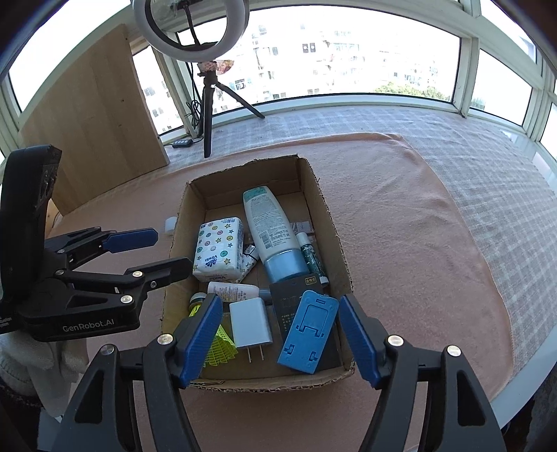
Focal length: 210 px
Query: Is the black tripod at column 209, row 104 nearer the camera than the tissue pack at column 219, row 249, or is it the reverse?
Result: the tissue pack
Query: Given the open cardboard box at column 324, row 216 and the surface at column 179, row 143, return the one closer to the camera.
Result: the open cardboard box at column 324, row 216
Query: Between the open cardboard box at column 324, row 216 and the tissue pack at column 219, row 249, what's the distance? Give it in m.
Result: around 0.119 metres
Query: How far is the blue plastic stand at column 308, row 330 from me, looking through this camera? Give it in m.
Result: around 0.186 metres
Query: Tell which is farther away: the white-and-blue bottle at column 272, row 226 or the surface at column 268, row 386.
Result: the white-and-blue bottle at column 272, row 226
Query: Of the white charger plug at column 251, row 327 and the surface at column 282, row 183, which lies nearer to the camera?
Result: the white charger plug at column 251, row 327
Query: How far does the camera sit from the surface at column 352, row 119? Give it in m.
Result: around 0.440 metres
